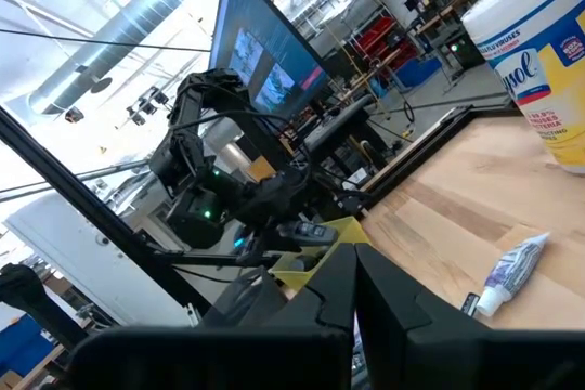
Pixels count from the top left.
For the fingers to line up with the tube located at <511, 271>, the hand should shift 0.166 meters right.
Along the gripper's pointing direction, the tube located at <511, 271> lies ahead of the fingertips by 0.182 meters.
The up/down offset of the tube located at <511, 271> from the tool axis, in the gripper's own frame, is 0.121 meters down.
